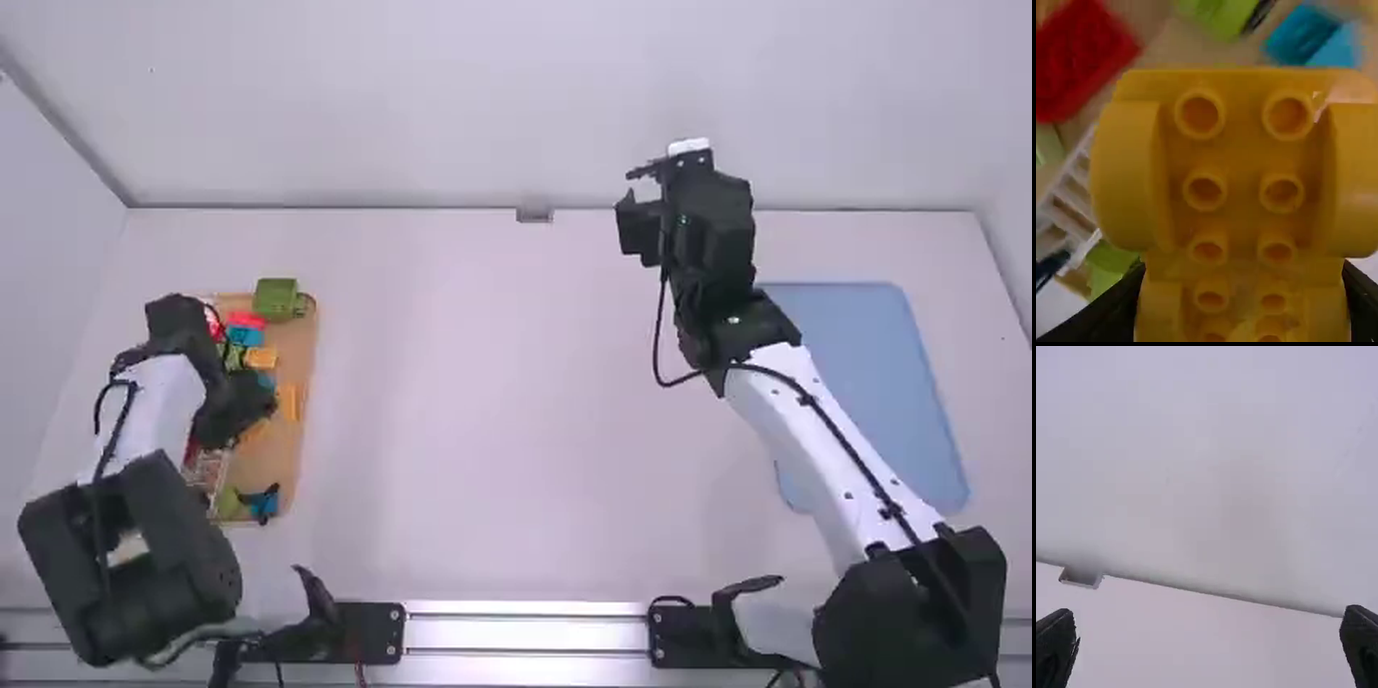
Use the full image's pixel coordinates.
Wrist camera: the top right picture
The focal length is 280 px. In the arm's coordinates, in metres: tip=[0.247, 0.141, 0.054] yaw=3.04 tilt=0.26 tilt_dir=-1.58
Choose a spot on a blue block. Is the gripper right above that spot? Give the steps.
Blue block: at (1300, 32)
Spot straight below the gripper: (1243, 274)
Offset right in the image ≈ 0.027 m
Offset up in the image ≈ 0.094 m
Image right, in the arm's axes = (cos(yaw), sin(yaw)) = (cos(3.04), sin(3.04)) = (-0.995, 0.101)
Image up, in the arm's axes = (-sin(yaw), cos(yaw)) = (-0.101, -0.995)
Move = offset right × image right + offset up × image up = 0.027 × (-0.995, 0.101) + 0.094 × (-0.101, -0.995) = (-0.036, -0.091) m
New position = tip + move = (0.247, 0.141) + (-0.036, -0.091) = (0.211, 0.050) m
Distance to move = √((-0.036)² + (-0.091)²) = 0.098 m
Lined up (within 0.02 m)? 0.098 ≥ 0.02, so no
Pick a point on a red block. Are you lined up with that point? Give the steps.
Red block: at (1068, 60)
Spot straight below the gripper: (1243, 274)
Offset right in the image ≈ -0.089 m
Offset up in the image ≈ 0.082 m
Image right, in the arm's axes = (cos(yaw), sin(yaw)) = (cos(3.04), sin(3.04)) = (-0.995, 0.101)
Image up, in the arm's axes = (-sin(yaw), cos(yaw)) = (-0.101, -0.995)
Move = offset right × image right + offset up × image up = -0.089 × (-0.995, 0.101) + 0.082 × (-0.101, -0.995) = (0.080, -0.091) m
New position = tip + move = (0.247, 0.141) + (0.080, -0.091) = (0.327, 0.050) m
Distance to move = √(0.080² + (-0.091)²) = 0.121 m
Lined up (within 0.02 m)? 0.121 ≥ 0.02, so no
